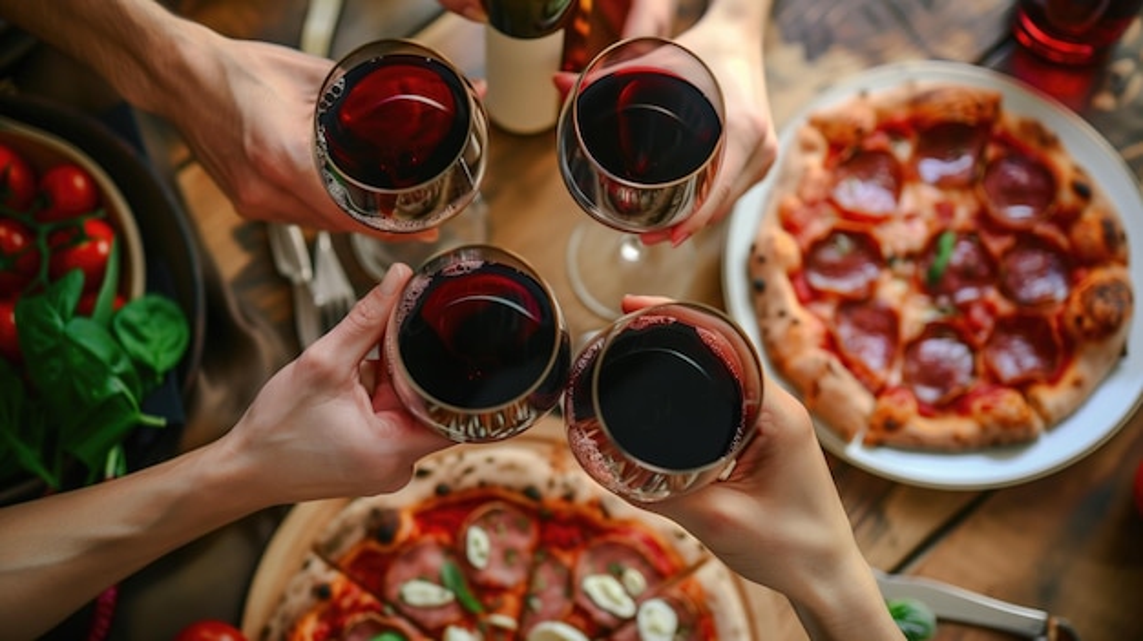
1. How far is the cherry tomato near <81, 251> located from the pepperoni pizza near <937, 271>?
approx. 58.0 centimeters
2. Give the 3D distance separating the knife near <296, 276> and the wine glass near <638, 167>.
approx. 29.8 centimeters
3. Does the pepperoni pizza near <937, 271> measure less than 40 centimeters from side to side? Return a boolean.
true
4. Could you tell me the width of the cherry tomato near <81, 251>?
approx. 4.3 centimeters
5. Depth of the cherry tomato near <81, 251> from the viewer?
approx. 108.6 centimeters
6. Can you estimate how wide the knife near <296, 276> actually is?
approx. 1.8 centimeters
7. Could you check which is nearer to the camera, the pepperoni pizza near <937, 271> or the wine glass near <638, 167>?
the wine glass
